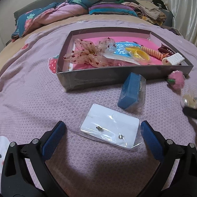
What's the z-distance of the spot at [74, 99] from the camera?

Roughly 13.4 centimetres.

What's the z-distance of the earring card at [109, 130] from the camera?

Roughly 10.0 centimetres.

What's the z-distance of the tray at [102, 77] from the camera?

Roughly 12.9 centimetres.

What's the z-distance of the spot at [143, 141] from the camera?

Roughly 9.7 centimetres.

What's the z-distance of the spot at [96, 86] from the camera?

Roughly 14.4 centimetres.

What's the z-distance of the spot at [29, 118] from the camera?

Roughly 11.8 centimetres.

